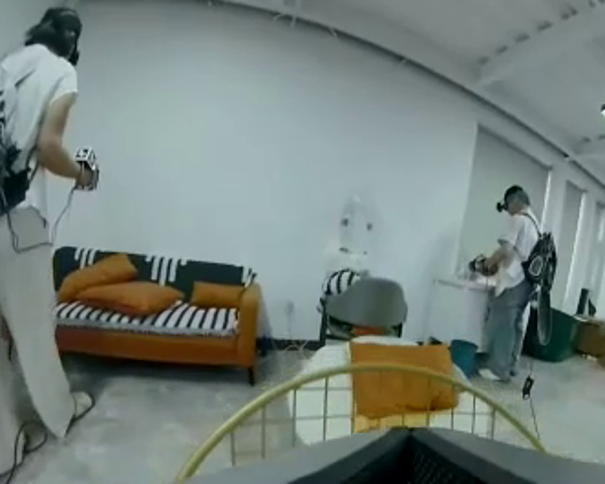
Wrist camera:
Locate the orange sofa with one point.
(154, 324)
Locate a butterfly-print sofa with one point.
There isn't a butterfly-print sofa in this view.
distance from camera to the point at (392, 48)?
Depth: 7.1 feet.
